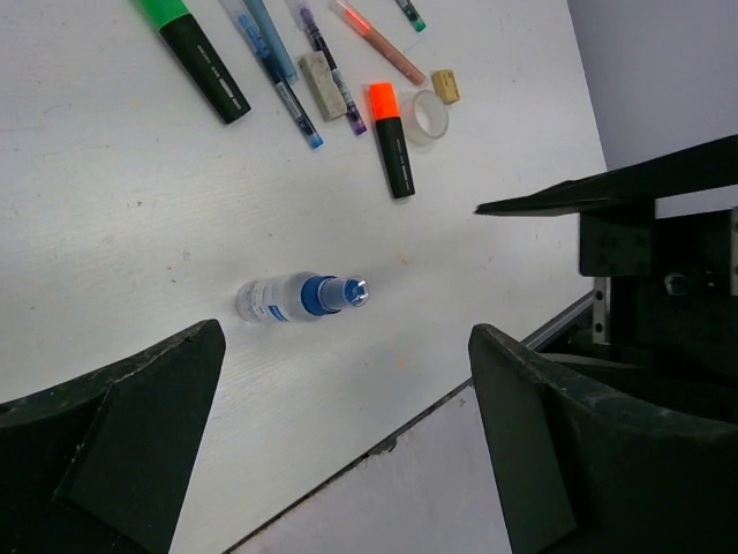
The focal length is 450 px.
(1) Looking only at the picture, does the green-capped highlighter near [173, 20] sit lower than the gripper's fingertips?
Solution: No.
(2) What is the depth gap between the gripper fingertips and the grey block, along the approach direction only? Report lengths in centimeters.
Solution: 29.4cm or so.
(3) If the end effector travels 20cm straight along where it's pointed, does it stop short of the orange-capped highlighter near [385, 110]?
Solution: Yes
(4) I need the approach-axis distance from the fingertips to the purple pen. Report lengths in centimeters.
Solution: 32.1cm or so.
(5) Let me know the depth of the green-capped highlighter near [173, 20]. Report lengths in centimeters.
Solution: 30.3cm.
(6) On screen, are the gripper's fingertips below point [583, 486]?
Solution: No.
